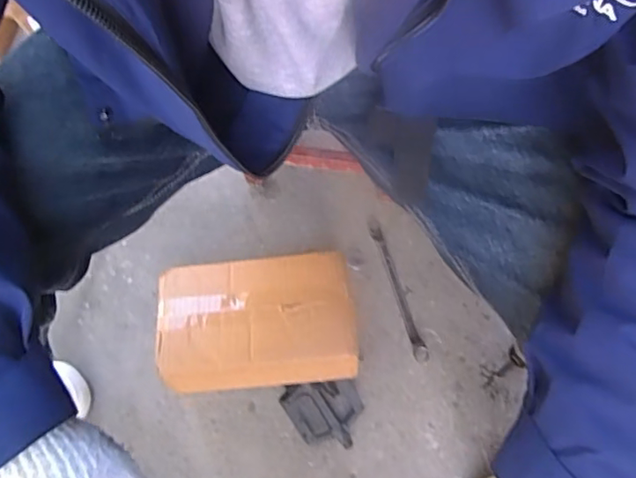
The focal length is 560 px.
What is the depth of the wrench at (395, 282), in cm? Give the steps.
Opposite edges: (371, 216), (424, 362)
Physical size parallel to the image plane ≈ 23.6 cm
Size in pixels = √((424 − 371)² + (362 − 216)²) = 155 px
Distance = focal length × physical size / size in pixels = 560 × 23.6 / 155 = 85.3 cm
